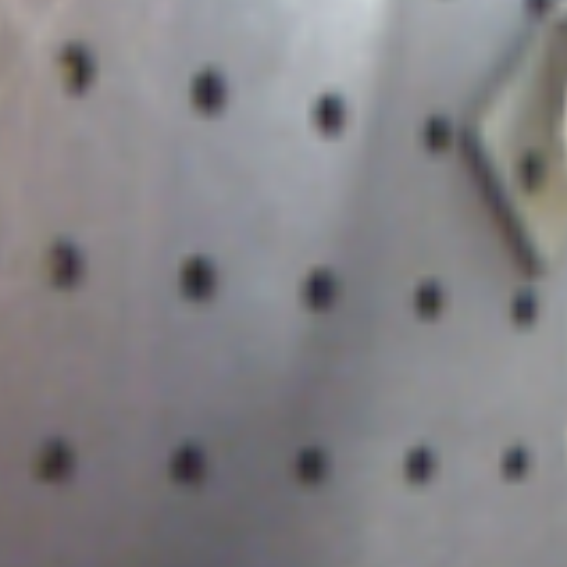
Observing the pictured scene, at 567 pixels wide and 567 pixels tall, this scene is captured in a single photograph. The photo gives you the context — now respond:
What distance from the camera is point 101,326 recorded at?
18.5 cm

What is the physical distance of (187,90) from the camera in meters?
0.191

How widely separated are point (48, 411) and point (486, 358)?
90mm

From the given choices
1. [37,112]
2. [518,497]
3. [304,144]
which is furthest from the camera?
[518,497]

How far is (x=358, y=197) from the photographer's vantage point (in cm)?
20.8

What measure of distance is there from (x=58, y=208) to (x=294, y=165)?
0.044 m

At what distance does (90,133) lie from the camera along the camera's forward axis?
18.3 centimetres

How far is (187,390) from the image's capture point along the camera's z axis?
19.3cm

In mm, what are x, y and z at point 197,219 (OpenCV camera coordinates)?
(-15, -8, 193)

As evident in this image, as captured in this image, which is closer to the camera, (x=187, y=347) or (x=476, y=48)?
(x=187, y=347)

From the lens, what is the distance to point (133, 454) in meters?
0.188

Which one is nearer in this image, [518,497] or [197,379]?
[197,379]

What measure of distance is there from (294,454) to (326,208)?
0.112ft

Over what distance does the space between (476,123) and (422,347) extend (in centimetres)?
3.4

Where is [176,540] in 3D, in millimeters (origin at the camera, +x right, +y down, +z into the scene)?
(-19, 33, 193)

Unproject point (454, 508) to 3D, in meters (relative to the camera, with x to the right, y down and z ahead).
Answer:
(0.034, 0.034, 0.220)

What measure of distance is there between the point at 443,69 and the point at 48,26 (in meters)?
0.079

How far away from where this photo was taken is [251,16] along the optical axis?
196 millimetres

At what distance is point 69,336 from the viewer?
0.182 meters

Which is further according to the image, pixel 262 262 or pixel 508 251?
pixel 508 251

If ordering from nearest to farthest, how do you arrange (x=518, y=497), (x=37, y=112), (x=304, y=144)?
(x=37, y=112) < (x=304, y=144) < (x=518, y=497)

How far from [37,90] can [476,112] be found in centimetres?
8.7

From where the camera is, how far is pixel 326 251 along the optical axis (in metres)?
0.205
